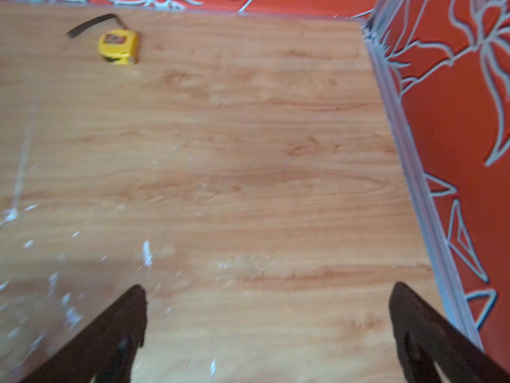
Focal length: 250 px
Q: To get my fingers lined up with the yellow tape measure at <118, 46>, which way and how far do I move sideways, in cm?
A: 24.7 cm to the left
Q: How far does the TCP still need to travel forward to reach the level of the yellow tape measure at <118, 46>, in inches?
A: ~14.6 in
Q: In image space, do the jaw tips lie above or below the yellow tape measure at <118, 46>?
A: below
